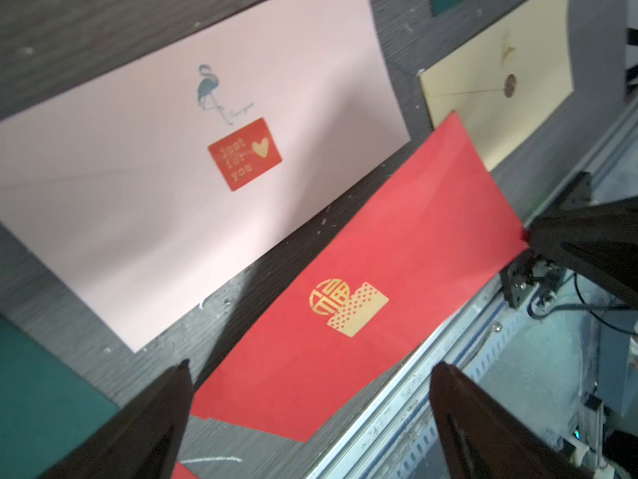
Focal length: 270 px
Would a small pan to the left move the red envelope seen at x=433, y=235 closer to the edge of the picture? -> yes
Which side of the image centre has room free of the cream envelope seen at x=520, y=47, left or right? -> left
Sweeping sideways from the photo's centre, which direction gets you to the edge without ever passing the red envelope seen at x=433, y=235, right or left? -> left
